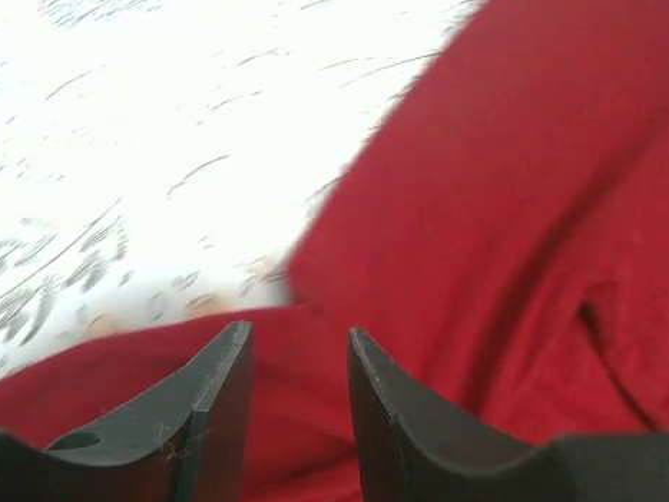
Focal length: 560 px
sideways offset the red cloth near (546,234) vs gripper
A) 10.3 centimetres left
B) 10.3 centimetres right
B) 10.3 centimetres right

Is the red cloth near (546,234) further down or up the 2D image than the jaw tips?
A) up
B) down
A) up

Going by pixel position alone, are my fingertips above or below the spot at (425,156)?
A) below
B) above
A) below

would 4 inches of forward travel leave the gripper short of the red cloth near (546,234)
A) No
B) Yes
A) No

